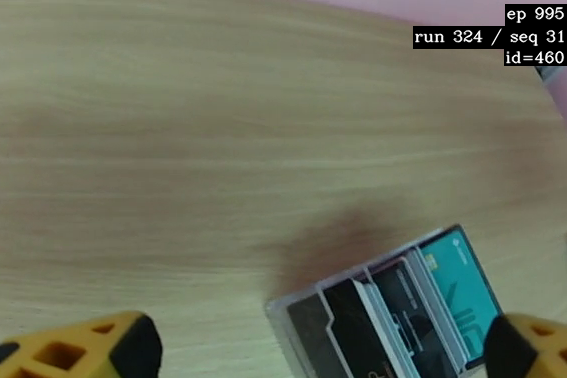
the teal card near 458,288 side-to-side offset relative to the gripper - 0.089m to the right
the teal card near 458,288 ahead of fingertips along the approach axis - 0.115m
